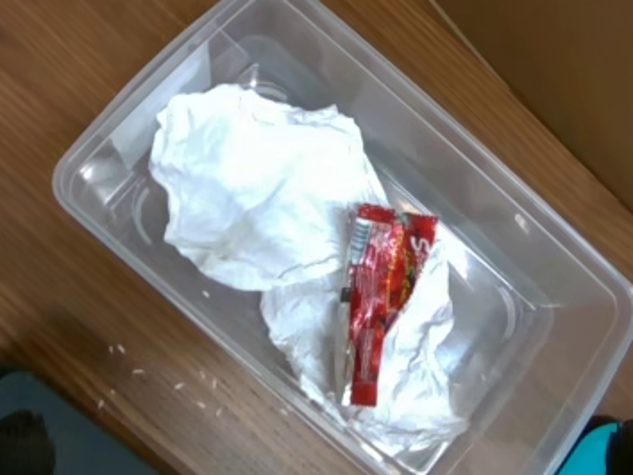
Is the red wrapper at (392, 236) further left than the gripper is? No.
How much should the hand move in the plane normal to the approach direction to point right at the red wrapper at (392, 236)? Right: 4.0 centimetres, down: 10.3 centimetres.
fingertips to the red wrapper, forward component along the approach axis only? 28.7 centimetres.
